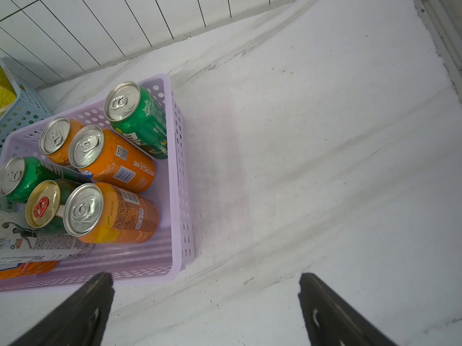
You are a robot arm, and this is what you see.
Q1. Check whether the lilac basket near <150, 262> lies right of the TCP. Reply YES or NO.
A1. NO.

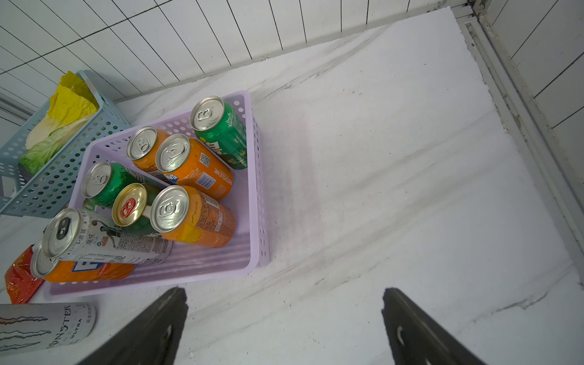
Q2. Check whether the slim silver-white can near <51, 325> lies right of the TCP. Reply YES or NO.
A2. NO.

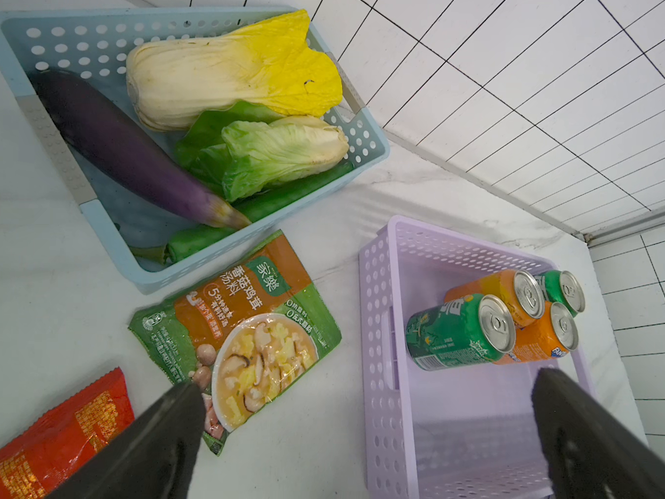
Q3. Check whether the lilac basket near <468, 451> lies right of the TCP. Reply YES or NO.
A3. YES.

